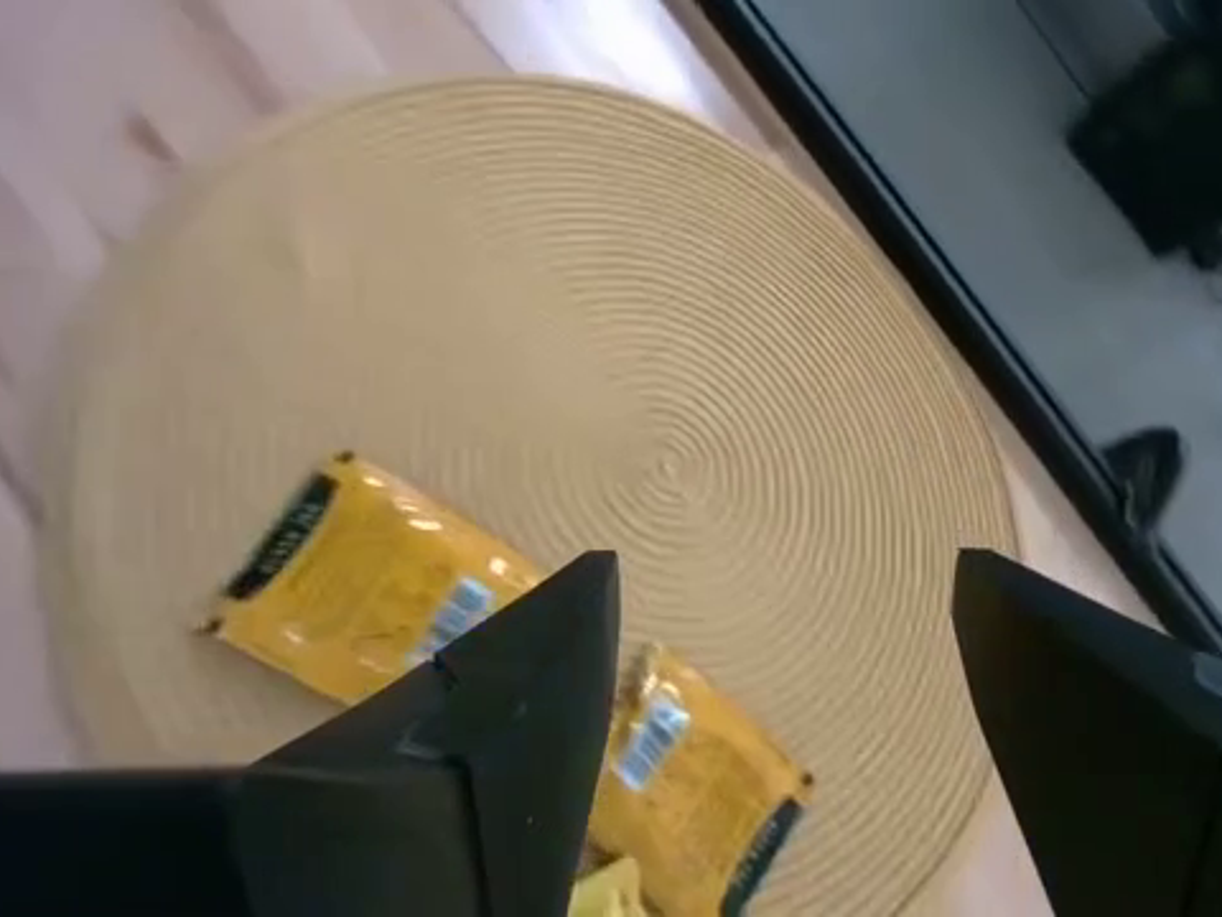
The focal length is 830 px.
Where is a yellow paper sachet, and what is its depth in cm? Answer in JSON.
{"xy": [370, 576], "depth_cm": 24.2}
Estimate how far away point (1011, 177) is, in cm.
224.9
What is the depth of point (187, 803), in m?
0.034
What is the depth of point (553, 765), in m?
0.076
